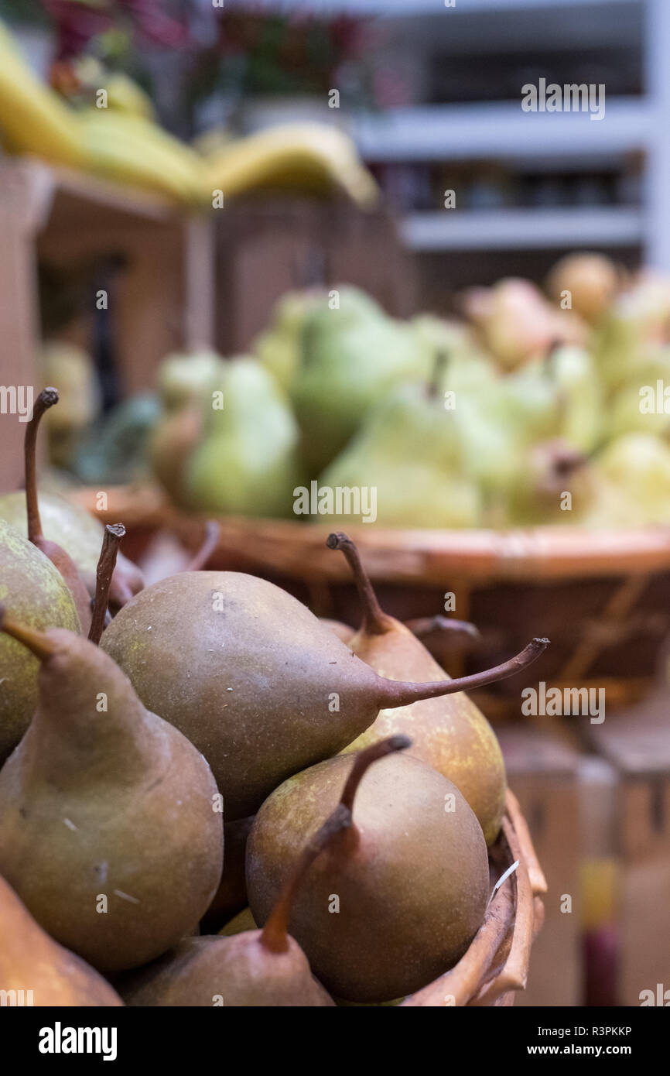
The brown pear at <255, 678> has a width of 3.0 inches.
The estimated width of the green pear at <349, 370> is 2.8 inches.
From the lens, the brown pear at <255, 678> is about 19.1 inches away.
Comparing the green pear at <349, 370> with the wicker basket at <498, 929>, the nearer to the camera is the wicker basket.
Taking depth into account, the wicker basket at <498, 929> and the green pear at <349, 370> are 17.8 inches apart.
